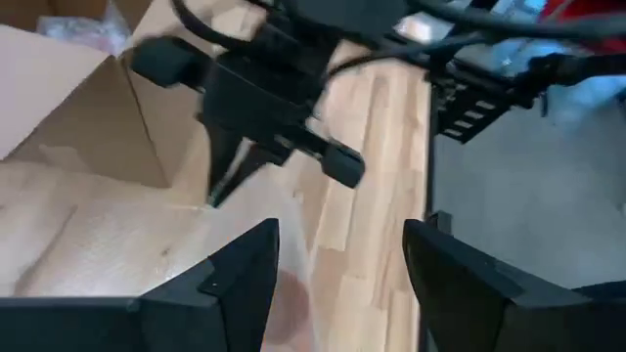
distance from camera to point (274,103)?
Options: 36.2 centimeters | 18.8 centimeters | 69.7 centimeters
18.8 centimeters
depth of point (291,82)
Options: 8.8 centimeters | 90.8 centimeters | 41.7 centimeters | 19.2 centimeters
19.2 centimeters
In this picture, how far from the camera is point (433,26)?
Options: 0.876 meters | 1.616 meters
0.876 meters
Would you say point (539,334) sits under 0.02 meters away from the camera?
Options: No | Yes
No
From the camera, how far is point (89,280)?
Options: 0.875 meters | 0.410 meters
0.410 meters
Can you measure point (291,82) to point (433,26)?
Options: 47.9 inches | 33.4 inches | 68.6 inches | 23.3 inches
33.4 inches
